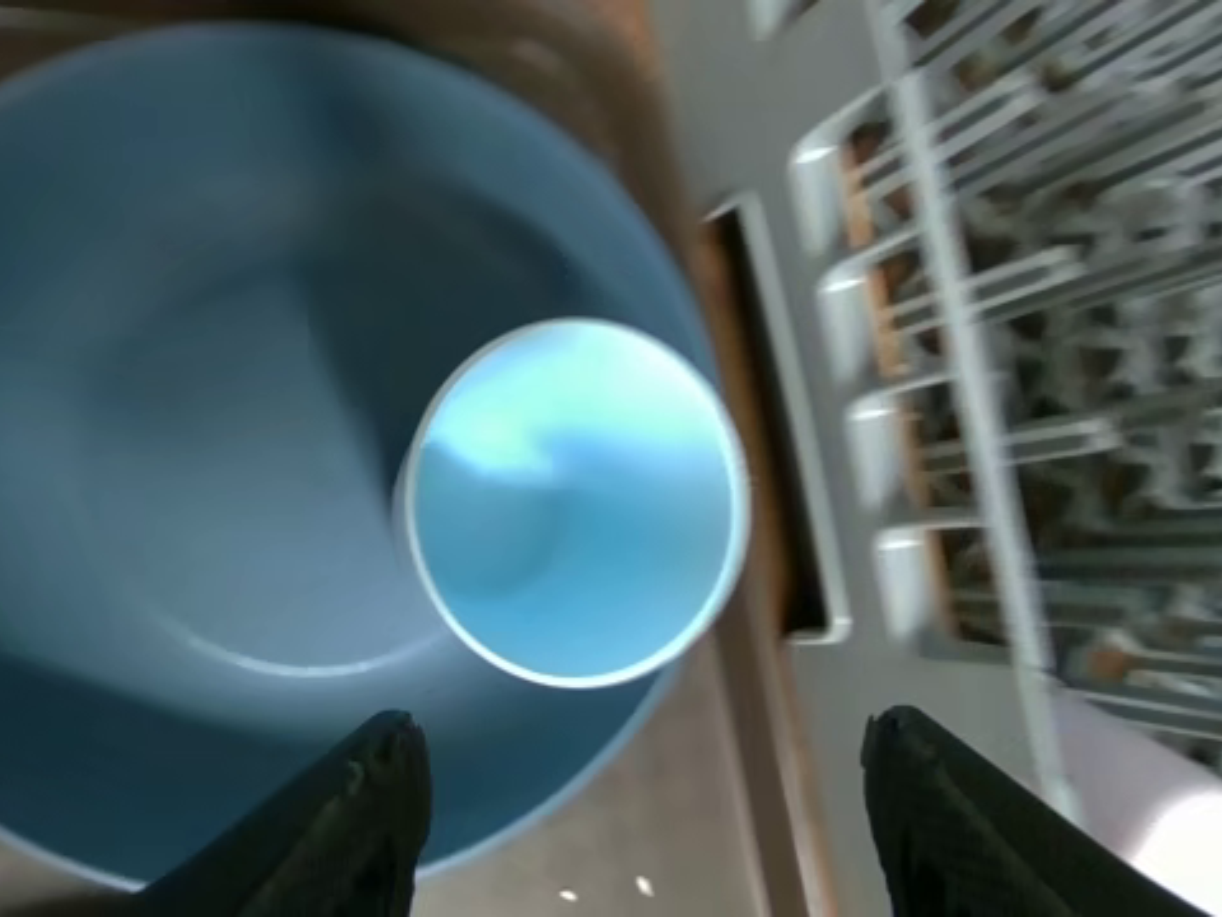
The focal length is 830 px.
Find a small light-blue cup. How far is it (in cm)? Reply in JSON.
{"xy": [579, 497], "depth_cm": 23.2}
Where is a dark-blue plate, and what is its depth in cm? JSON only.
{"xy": [100, 436], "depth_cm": 20.8}
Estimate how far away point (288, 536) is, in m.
0.226
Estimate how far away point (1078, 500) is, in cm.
33.9
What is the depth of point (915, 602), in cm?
24.4
